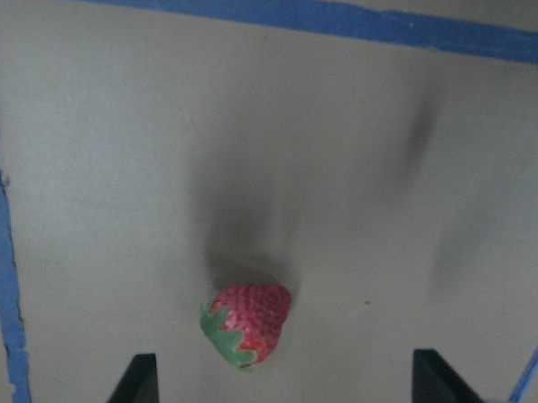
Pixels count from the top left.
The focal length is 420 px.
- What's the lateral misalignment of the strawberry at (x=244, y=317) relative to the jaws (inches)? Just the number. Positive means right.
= -0.6
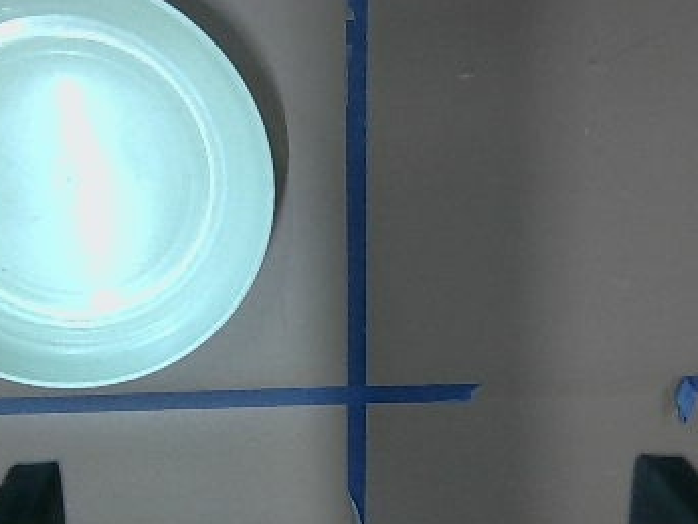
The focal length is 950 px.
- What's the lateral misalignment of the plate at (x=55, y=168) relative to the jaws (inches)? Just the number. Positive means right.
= -4.8
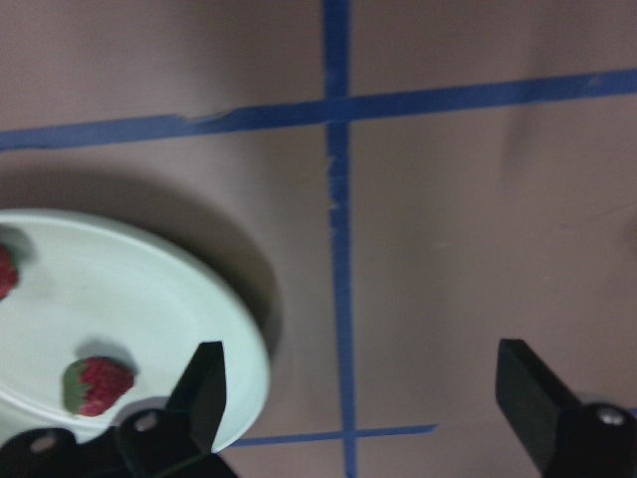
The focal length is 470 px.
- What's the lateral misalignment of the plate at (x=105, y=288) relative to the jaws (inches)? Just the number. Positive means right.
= -4.8
